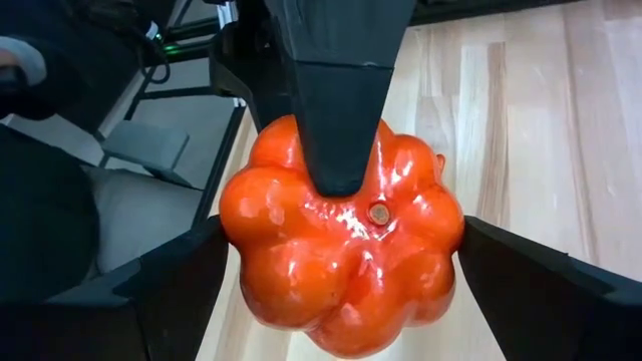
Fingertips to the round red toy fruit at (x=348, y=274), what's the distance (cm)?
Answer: Measured from the fingertips, the round red toy fruit at (x=348, y=274) is 2.3 cm away.
